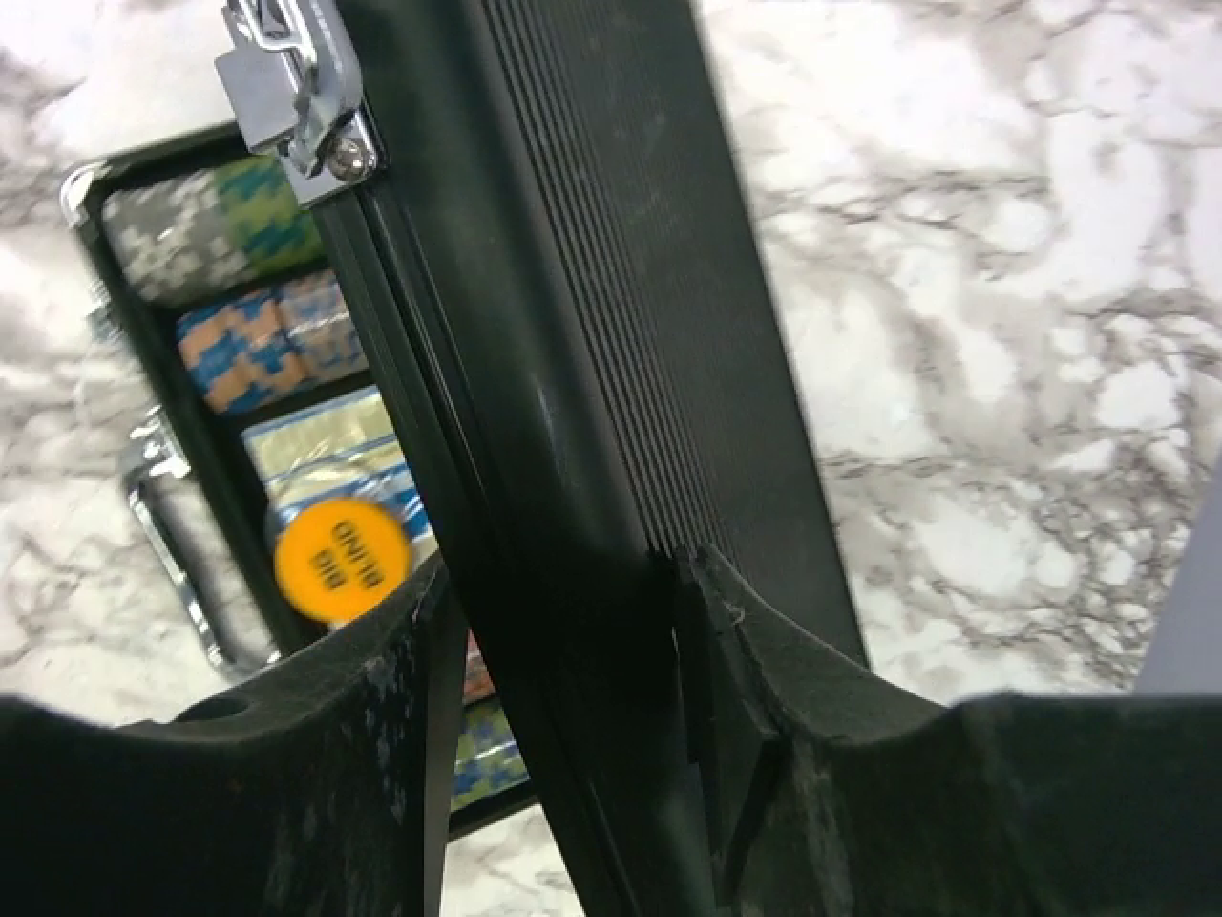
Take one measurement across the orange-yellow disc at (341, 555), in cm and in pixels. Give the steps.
Real size ≈ 5.0 cm
Edge pixels: (291, 600), (389, 515)
Size in the image = √((389 − 291)² + (600 − 515)²) = 130 px
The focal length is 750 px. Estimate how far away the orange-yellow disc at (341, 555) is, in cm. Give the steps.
Distance = focal length × real size ÷ size in the image = 750 × 5.0 ÷ 130 = 28.8 cm
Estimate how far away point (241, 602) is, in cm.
32.2
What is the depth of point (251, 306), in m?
0.263
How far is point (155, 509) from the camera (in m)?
0.303
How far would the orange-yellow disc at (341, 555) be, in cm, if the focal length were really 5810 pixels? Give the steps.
Distance = focal length × real size ÷ size in the image = 5810 × 5.0 ÷ 130 = 223.5 cm
